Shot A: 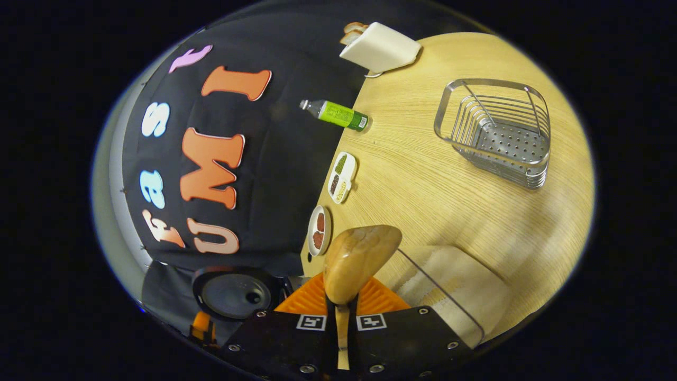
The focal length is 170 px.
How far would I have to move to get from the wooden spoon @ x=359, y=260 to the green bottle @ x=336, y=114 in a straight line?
428mm
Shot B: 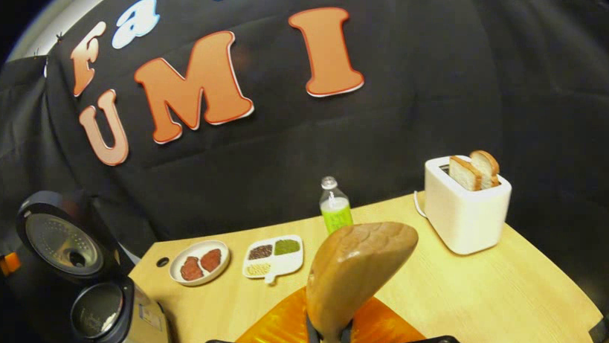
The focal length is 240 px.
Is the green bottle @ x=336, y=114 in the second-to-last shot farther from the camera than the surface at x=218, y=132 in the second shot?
nope
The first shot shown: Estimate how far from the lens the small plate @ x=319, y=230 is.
641mm
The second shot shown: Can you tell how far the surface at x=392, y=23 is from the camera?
528mm
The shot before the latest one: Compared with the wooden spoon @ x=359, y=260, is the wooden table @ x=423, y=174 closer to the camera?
nope
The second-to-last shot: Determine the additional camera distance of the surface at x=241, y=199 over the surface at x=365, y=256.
613mm
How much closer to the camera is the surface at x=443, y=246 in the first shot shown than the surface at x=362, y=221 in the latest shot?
448mm
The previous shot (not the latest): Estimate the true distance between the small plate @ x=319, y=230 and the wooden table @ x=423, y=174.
484mm
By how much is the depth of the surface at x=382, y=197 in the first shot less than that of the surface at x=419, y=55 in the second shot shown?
197mm
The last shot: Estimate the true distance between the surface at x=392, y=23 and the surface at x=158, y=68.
720mm
